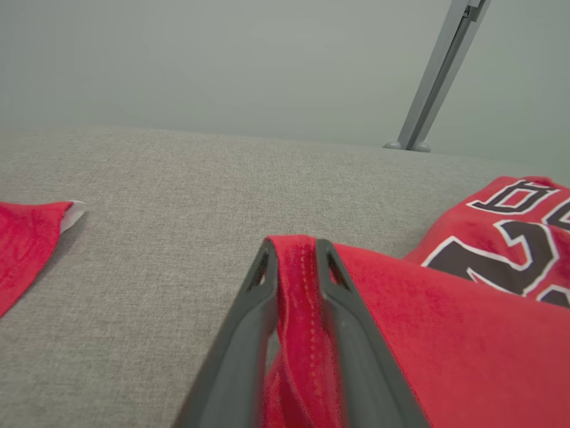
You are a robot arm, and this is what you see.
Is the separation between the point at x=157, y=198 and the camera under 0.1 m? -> No
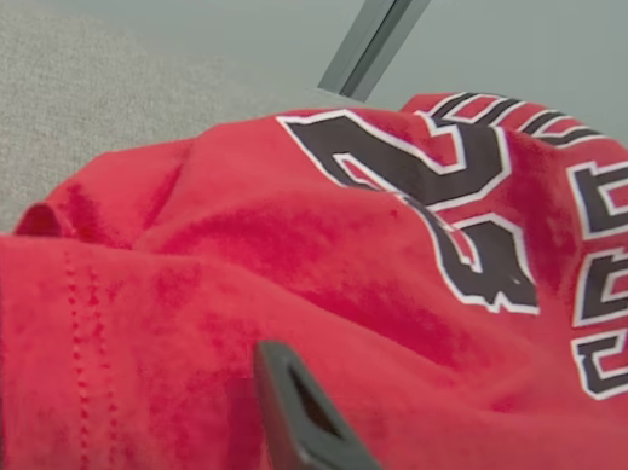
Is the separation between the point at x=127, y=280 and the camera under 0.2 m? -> Yes
